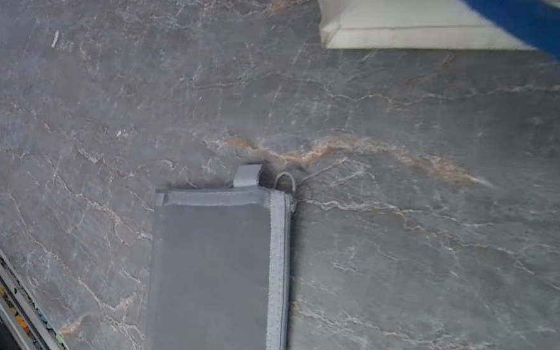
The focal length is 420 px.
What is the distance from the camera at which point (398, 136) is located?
29.1 centimetres

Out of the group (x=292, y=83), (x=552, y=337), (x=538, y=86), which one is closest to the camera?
(x=552, y=337)

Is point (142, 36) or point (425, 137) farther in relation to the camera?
point (142, 36)

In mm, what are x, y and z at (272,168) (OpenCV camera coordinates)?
(-8, -3, 317)

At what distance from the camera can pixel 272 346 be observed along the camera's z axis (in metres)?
0.283

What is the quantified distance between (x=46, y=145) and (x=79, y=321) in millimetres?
185

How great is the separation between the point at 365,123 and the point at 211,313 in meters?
0.160

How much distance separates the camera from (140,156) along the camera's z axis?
1.205ft

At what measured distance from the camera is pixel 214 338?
0.997 ft

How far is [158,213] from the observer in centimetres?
34.0

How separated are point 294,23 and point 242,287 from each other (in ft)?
0.590

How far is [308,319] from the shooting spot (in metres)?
0.284

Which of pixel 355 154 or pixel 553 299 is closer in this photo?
pixel 553 299

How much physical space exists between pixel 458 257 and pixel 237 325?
5.51 inches

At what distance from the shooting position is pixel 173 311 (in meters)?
0.322

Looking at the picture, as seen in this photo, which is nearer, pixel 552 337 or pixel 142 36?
pixel 552 337

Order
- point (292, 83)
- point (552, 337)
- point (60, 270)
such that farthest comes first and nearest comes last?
point (60, 270)
point (292, 83)
point (552, 337)

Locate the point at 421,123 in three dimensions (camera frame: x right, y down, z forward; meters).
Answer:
(0.077, -0.025, 0.288)

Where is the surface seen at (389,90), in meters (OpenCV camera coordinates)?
(0.061, -0.045, 0.299)

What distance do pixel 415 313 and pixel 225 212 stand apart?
0.452 ft

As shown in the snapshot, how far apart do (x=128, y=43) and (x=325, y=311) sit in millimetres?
287

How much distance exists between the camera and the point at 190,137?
13.76 inches

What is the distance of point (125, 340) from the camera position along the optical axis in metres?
0.335
